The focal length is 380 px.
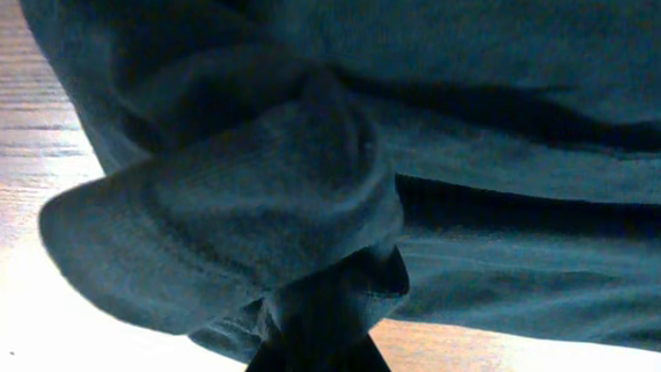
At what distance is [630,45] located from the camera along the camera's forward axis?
82mm

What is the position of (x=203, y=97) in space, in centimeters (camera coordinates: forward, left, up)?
(8.5, 2.9, 2.0)

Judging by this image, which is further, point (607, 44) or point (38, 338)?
point (38, 338)

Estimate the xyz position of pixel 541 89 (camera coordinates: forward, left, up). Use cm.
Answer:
(9.1, -5.1, 2.3)

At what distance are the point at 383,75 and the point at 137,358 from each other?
27.3 cm

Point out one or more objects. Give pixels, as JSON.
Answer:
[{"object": "cloth", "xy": [240, 204]}]

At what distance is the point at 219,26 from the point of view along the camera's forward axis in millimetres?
86

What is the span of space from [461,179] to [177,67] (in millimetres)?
79

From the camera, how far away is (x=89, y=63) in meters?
0.090

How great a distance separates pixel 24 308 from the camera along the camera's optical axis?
0.748 ft

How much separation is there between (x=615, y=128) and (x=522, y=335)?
10.3 centimetres

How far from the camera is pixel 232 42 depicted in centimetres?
8.7

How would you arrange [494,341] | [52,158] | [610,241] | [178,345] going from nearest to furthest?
[610,241] < [52,158] < [494,341] < [178,345]

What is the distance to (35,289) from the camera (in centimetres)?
20.9

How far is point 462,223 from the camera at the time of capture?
0.115 meters

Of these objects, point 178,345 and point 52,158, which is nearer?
point 52,158

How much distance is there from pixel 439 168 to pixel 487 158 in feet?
0.041

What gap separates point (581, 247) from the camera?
115mm
